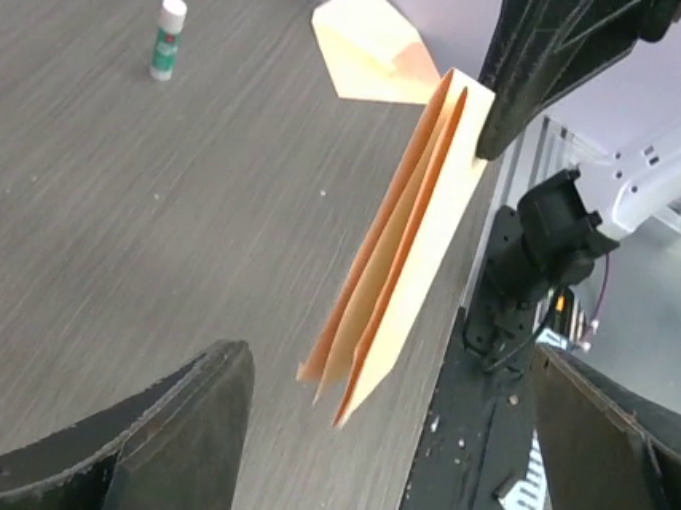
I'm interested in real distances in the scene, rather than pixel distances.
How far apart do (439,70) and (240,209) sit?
0.412m

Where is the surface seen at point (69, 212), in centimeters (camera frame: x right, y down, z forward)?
(-21.0, -3.3, 51.1)

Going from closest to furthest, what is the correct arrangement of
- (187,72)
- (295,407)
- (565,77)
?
(565,77)
(295,407)
(187,72)

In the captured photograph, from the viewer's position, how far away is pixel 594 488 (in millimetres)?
91

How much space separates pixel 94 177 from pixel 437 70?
0.497m

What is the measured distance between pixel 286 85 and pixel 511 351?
0.363 meters

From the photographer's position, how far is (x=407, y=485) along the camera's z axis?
1.618 feet

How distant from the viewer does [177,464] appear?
9.4 centimetres

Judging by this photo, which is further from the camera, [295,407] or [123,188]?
[123,188]

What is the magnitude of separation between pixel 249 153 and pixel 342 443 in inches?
11.27

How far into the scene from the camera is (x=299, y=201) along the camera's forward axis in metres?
0.603

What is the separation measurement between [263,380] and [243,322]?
0.051 m

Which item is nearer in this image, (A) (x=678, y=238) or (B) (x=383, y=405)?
(B) (x=383, y=405)

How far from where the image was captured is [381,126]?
70.3cm

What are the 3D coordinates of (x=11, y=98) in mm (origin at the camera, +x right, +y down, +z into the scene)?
(-270, -129, 546)

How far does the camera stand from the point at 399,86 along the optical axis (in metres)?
0.751

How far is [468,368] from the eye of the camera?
572 mm

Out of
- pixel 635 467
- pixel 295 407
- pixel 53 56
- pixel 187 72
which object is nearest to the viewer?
pixel 635 467

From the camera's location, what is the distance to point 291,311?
537mm

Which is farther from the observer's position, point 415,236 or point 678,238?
point 678,238

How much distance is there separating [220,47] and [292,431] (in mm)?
409

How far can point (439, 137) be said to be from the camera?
170 millimetres

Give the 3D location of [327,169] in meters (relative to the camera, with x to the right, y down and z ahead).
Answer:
(-0.012, -0.086, 0.639)
